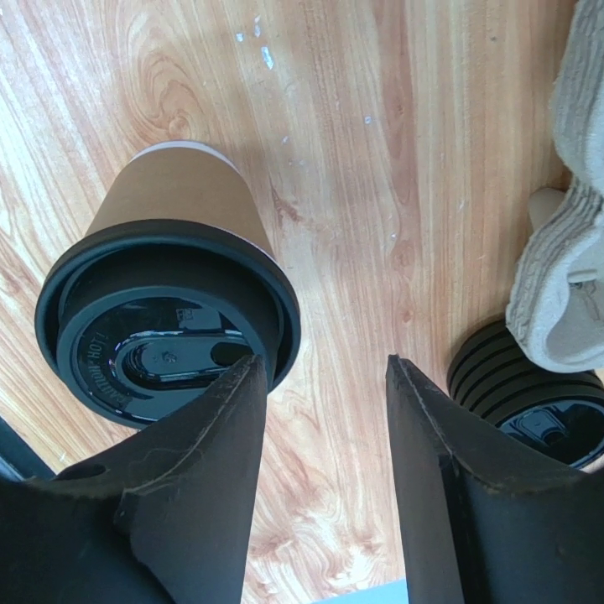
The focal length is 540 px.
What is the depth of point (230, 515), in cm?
9.6
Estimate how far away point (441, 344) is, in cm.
36.5
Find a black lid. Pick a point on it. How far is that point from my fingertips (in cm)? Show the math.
Where the fingertips would meet: pixel (324, 362), depth ≈ 14.9 cm
Black lid: pixel (168, 300), depth ≈ 16.4 cm
Ahead = object depth - fingertip depth = 16.4 - 14.9 = 1.5 cm
Right of the fingertips ≈ -4.8 cm
Down from the fingertips ≈ -1.7 cm
Total distance = √(ahead² + right² + down²) = √(1.5² + (-4.8)² + (-1.7)²) = 5.3 cm
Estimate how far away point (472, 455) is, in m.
0.076
